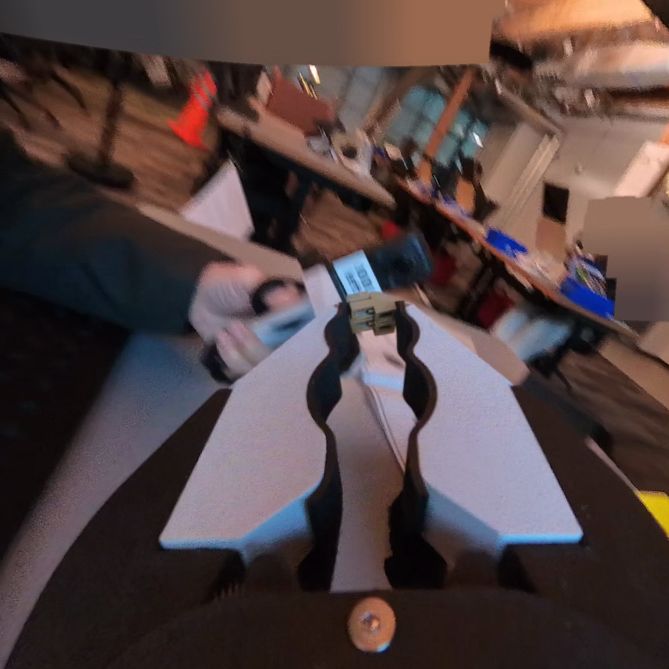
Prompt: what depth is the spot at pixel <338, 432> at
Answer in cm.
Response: Estimated at 38.8 centimetres.

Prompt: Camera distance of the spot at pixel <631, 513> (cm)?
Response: Close to 6.1 centimetres.

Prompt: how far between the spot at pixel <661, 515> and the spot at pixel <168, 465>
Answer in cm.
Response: About 42.6 centimetres apart.

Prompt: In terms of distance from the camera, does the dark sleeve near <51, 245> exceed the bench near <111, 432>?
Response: yes

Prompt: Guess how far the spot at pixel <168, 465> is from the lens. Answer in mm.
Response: It's roughly 80 millimetres from the lens.

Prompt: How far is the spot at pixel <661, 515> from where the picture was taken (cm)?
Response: 32.6 centimetres, roughly.

